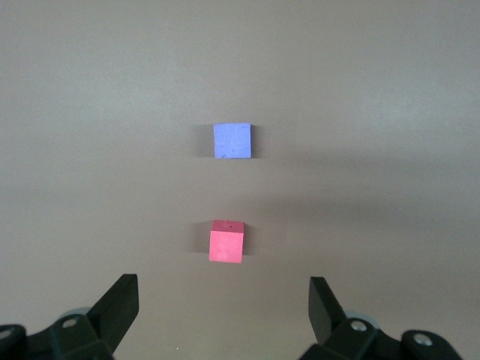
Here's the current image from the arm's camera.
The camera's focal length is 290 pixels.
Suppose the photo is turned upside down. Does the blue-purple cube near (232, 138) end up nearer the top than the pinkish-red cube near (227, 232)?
No.
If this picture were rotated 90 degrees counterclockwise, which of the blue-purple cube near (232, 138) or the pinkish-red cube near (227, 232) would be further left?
The blue-purple cube.
